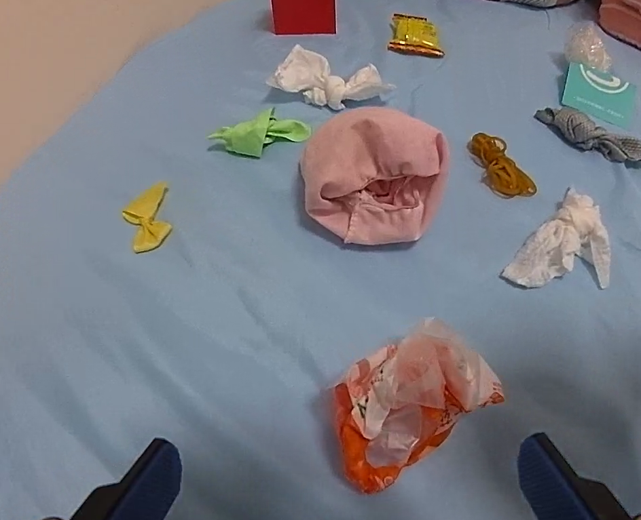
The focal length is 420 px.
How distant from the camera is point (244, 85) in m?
0.43

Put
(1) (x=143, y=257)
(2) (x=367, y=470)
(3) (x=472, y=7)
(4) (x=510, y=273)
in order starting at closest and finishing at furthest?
(2) (x=367, y=470)
(4) (x=510, y=273)
(1) (x=143, y=257)
(3) (x=472, y=7)

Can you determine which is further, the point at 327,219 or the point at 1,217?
the point at 1,217

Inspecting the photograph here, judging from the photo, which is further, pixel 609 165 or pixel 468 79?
pixel 468 79

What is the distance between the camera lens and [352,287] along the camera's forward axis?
274 millimetres

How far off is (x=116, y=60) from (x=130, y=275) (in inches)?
16.75

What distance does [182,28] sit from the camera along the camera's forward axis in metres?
0.58

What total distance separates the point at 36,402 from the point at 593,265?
432mm

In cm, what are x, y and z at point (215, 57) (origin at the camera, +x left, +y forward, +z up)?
(13.7, 49.0, 26.8)

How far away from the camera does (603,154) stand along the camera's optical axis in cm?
33.3

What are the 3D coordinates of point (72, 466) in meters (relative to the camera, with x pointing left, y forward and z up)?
(0.172, 0.221, -0.131)

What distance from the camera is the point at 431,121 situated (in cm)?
36.6

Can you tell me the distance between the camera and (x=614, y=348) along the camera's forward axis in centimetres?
22.9

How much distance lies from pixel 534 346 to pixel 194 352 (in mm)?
219

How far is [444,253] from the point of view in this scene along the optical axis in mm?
282

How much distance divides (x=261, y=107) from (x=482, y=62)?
0.26 meters

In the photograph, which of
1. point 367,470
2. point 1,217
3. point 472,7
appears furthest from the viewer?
point 472,7

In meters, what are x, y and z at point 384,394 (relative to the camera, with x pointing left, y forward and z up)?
(-0.028, 0.173, -0.058)

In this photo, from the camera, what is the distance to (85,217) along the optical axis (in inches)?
13.77

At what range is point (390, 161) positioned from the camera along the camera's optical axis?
259 millimetres

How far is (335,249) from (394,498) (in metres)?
0.17

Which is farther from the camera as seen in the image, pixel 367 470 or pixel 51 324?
pixel 51 324

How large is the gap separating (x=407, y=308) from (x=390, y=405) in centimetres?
9.6
